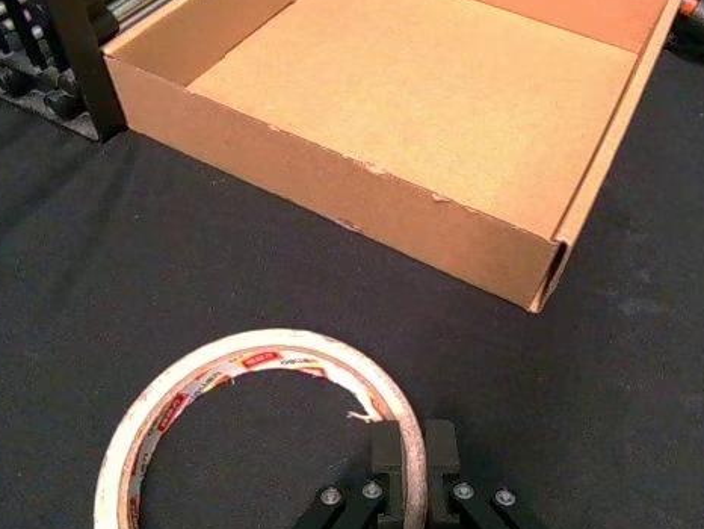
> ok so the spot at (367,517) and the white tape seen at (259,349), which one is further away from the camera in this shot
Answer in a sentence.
For the spot at (367,517) versus the white tape seen at (259,349), the deeper object is the white tape seen at (259,349).
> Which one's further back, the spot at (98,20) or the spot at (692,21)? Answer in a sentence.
Comparing the spot at (692,21) and the spot at (98,20), the more distant object is the spot at (692,21).
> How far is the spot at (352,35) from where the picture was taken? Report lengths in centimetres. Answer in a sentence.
The spot at (352,35) lies at roughly 32.3 cm from the camera.
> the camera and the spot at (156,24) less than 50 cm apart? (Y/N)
Y
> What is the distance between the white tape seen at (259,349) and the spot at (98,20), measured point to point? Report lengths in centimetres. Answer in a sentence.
From the white tape seen at (259,349) to the spot at (98,20) it is 15.3 cm.
